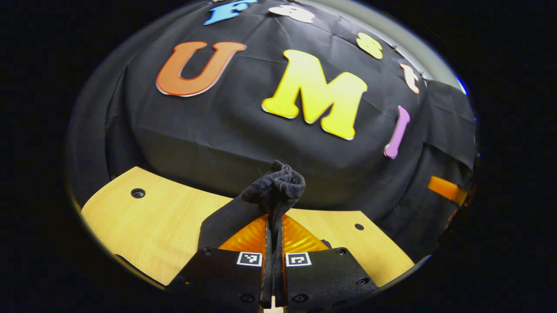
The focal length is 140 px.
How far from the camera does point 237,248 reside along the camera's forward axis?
0.070 m

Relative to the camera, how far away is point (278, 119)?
0.402 meters

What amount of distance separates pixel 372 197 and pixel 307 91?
680 mm

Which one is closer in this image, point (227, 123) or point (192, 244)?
point (192, 244)

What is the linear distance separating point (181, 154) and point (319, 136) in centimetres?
46.8

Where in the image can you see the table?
(152, 221)

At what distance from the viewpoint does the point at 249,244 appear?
2.98 inches

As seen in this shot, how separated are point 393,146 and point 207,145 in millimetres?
796

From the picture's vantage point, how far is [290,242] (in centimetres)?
8.0

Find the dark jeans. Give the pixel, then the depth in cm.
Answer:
(274, 190), 11.4 cm

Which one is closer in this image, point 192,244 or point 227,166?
point 192,244

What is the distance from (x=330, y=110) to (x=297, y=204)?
416 millimetres

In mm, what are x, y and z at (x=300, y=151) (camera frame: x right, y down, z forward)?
(74, -28, 445)

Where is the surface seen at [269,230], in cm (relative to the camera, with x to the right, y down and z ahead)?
(-0.6, 6.6, 10.0)

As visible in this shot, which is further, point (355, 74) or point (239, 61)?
point (355, 74)

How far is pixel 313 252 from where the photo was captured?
0.198ft

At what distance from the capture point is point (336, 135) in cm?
44.7

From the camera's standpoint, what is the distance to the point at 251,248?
71mm

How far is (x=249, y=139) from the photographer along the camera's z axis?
1.338 ft
